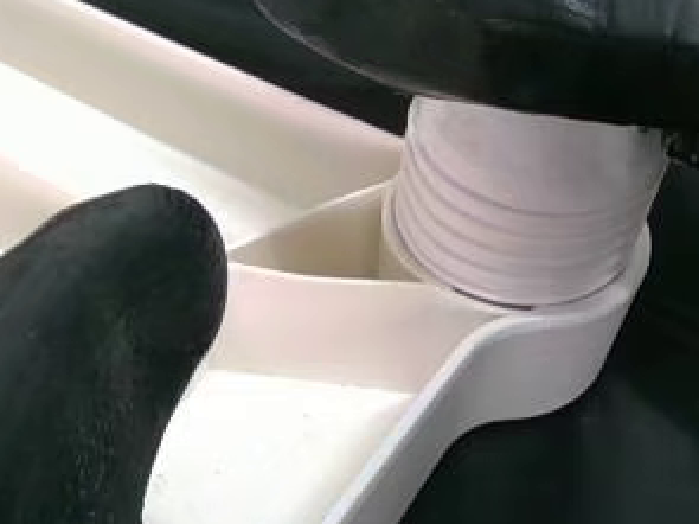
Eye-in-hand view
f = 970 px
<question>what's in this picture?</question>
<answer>a close-up of a ridged, pale cylindrical piece sitting in the rounded corner of a white plastic frame, with dark rounded gripper-like shapes around it.</answer>
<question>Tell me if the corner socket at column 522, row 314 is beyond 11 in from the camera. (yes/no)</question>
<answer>no</answer>
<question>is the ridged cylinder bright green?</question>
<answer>no, it's a pale, whitish colour.</answer>
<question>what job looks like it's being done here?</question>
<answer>fitting or removing a cylindrical plastic part</answer>
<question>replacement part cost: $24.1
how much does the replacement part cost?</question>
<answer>it costs $24.1.</answer>
